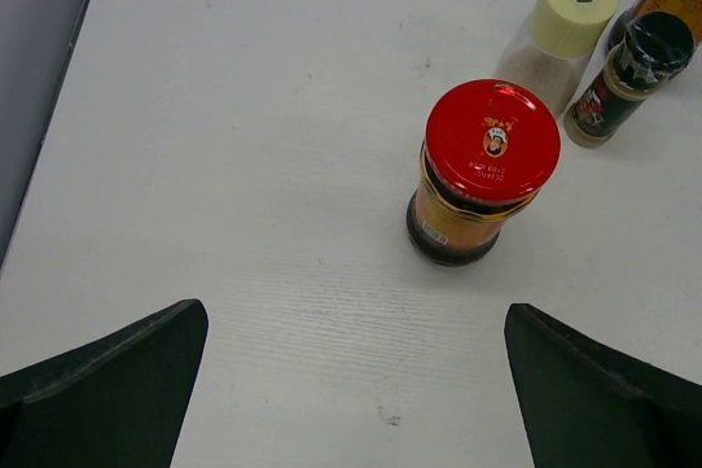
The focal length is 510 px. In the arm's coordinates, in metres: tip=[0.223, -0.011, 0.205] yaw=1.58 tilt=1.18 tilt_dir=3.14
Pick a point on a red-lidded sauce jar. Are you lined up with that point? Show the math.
Red-lidded sauce jar: at (490, 169)
Going straight down, the gripper lands at: (358, 368)
Offset right in the image ≈ 0.061 m
Offset up in the image ≈ 0.079 m
Image right, in the arm's axes = (cos(yaw), sin(yaw)) = (cos(1.58), sin(1.58)) = (-0.009, 1.000)
Image up, in the arm's axes = (-sin(yaw), cos(yaw)) = (-1.000, -0.009)
Move = offset right × image right + offset up × image up = 0.061 × (-0.009, 1.000) + 0.079 × (-1.000, -0.009) = (-0.080, 0.060) m
New position = tip + move = (0.223, -0.011) + (-0.080, 0.060) = (0.143, 0.049) m
Distance to move = √((-0.080)² + 0.060²) = 0.100 m
Lined up (within 0.02 m)? 0.100 ≥ 0.02, so no
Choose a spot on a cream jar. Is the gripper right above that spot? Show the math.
Cream jar: at (565, 33)
Going straight down, the gripper lands at: (358, 368)
Offset right in the image ≈ 0.124 m
Offset up in the image ≈ 0.190 m
Image right, in the arm's axes = (cos(yaw), sin(yaw)) = (cos(1.58), sin(1.58)) = (-0.009, 1.000)
Image up, in the arm's axes = (-sin(yaw), cos(yaw)) = (-1.000, -0.009)
Move = offset right × image right + offset up × image up = 0.124 × (-0.009, 1.000) + 0.190 × (-1.000, -0.009) = (-0.191, 0.122) m
New position = tip + move = (0.223, -0.011) + (-0.191, 0.122) = (0.032, 0.111) m
Distance to move = √((-0.191)² + 0.122²) = 0.227 m
Lined up (within 0.02 m)? 0.227 ≥ 0.02, so no
